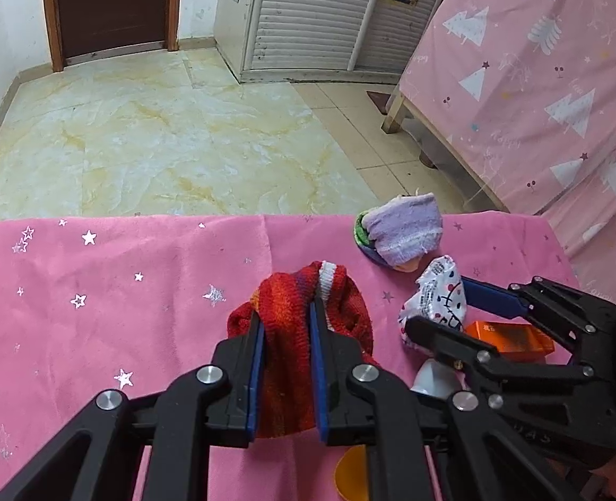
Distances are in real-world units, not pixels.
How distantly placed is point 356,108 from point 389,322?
1.845 m

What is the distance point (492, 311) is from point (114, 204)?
1229 mm

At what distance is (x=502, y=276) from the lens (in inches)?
10.17

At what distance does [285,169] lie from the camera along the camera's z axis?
53.62 inches

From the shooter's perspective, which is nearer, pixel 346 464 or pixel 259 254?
pixel 346 464

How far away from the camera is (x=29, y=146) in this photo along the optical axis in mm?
1078

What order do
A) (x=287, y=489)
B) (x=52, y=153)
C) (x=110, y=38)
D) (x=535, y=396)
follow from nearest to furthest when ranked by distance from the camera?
1. (x=535, y=396)
2. (x=287, y=489)
3. (x=52, y=153)
4. (x=110, y=38)

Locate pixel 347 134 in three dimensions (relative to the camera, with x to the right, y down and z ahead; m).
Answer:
(0.214, -0.603, 1.623)

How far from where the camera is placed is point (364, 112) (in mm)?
1791

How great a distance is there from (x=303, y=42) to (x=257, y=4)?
15.62 inches

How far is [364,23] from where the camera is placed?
64.07 inches

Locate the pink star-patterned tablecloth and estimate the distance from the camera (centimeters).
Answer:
(100, 321), 15.6 centimeters

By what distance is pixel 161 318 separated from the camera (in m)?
0.169

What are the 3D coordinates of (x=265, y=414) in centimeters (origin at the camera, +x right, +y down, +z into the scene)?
(-1.5, 6.1, 11.0)

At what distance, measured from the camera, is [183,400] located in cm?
6.6

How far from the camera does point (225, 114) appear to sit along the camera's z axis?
1.487 meters

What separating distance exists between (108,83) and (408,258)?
198.2 cm

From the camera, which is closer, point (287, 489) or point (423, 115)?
point (287, 489)

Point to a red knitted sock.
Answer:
(304,327)
